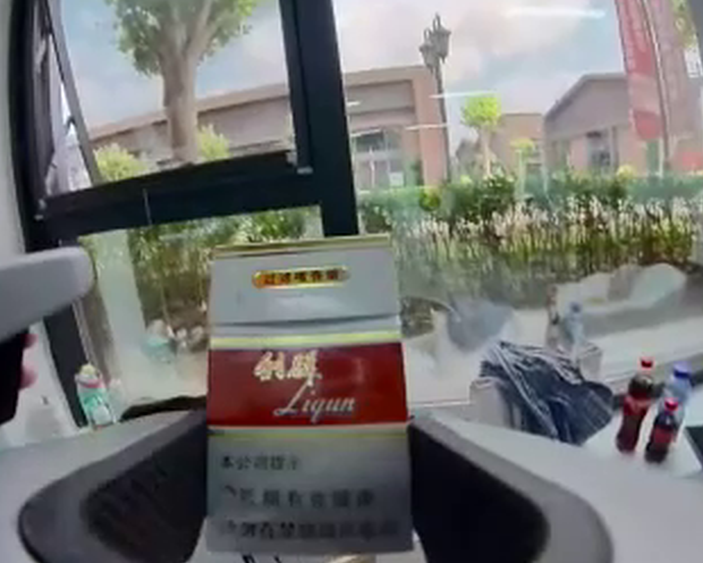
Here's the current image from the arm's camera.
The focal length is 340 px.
Input: The red-and-white cigarette pack at x=307, y=396 is how far from the camera?
Options: 14 mm | 49 mm | 26 mm | 92 mm
Output: 92 mm
Input: The spot at pixel x=275, y=548 is how far from the camera?
Options: 80 mm | 140 mm
Output: 80 mm
Input: The spot at pixel x=570, y=393 is how far from the camera?
Options: 1410 mm | 646 mm | 3075 mm
Output: 646 mm
Input: The spot at pixel x=558, y=110 is how far from the camera?
Options: 2071 mm | 1222 mm | 721 mm
Output: 721 mm
